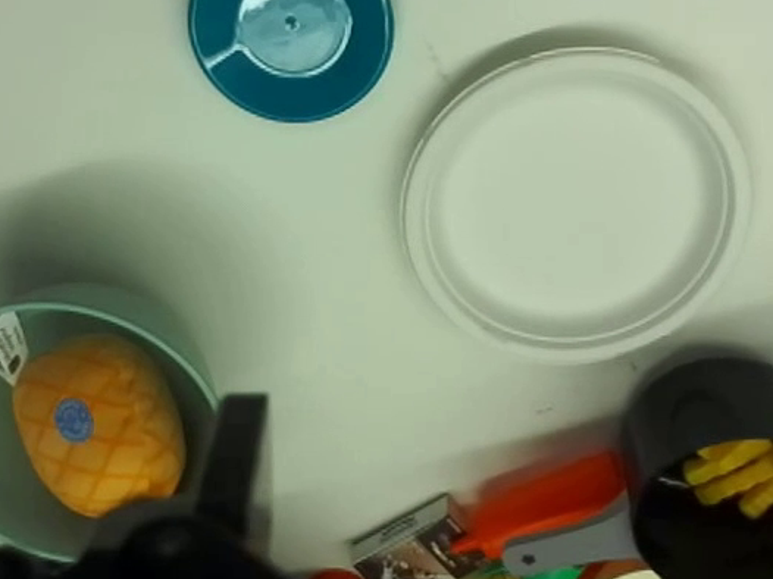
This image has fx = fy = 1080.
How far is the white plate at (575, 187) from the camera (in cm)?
56.7
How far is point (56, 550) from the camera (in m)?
0.588
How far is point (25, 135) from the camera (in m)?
0.564
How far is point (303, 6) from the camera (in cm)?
51.2
